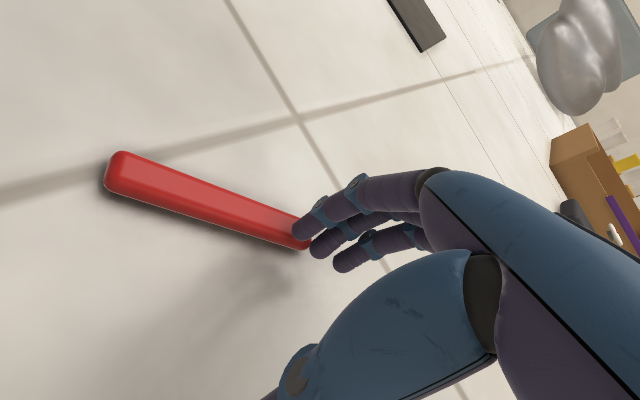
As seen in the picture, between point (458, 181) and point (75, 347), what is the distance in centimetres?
15.8

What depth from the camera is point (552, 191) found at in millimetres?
1063

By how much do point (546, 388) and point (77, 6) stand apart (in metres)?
0.271

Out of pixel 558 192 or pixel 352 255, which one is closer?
pixel 352 255

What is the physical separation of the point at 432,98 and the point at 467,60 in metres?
0.455

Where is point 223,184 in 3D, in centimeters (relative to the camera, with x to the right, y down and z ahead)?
(-6.1, -1.0, 23.0)

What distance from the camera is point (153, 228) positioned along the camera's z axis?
0.187 metres

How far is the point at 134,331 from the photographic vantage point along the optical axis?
6.38 inches

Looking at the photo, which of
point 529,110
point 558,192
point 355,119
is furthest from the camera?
point 529,110

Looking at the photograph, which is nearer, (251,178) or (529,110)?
(251,178)

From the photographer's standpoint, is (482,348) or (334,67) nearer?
(482,348)

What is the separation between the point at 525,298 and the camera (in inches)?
2.78

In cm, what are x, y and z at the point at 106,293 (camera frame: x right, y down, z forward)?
(-9.4, 4.1, 16.0)

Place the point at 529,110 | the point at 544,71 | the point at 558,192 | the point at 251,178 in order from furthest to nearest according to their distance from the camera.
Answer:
the point at 544,71
the point at 529,110
the point at 558,192
the point at 251,178

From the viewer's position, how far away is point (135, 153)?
0.197 metres

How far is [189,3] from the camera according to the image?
278mm

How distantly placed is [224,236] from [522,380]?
0.176 m

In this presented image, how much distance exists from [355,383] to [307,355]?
0.021m

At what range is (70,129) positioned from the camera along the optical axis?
0.178m

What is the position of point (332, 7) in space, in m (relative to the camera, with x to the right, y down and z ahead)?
(0.016, -0.248, 0.471)

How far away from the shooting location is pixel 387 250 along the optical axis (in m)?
0.211

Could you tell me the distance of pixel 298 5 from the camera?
0.405 metres

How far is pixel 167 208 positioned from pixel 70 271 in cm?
5.2
